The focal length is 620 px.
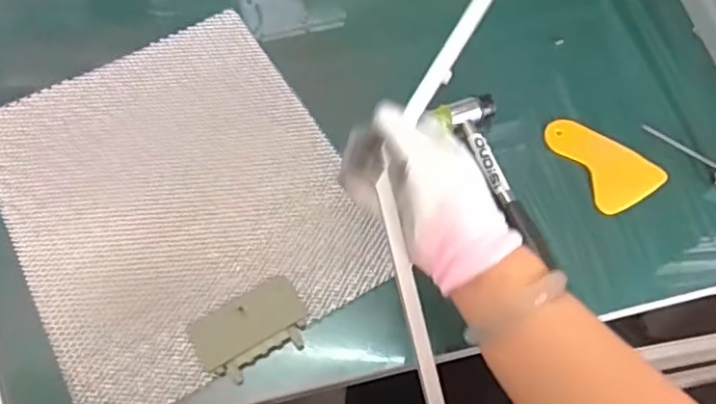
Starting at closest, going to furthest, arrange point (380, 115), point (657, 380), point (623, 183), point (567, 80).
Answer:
point (657, 380) < point (380, 115) < point (623, 183) < point (567, 80)

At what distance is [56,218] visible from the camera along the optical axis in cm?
52.3

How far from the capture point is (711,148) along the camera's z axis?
62.5 cm

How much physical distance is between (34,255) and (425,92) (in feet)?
1.114

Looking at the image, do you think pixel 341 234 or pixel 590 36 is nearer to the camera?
pixel 341 234

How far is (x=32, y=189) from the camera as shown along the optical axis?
53.8 cm

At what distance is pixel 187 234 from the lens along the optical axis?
520 millimetres

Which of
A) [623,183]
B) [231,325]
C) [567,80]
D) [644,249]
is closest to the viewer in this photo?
[231,325]

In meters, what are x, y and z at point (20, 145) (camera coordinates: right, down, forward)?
(-0.304, -0.051, 0.556)

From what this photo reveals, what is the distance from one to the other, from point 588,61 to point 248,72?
0.480m

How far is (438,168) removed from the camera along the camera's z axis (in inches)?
16.38

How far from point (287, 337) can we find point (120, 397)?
0.421 ft

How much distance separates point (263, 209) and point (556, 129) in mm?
274

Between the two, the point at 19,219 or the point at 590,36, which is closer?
the point at 19,219

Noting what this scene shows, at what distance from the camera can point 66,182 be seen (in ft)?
1.785

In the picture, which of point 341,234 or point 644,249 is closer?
point 341,234

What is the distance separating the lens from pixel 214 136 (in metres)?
0.576

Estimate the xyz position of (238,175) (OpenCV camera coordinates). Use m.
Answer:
(-0.107, -0.024, 0.553)

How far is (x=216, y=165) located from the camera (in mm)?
559

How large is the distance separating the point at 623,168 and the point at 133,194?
43.0cm

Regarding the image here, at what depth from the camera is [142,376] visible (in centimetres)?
46.3

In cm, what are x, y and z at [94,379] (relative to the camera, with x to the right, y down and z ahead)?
(-19.6, 13.2, 46.0)

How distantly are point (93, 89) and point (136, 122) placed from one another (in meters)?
0.055
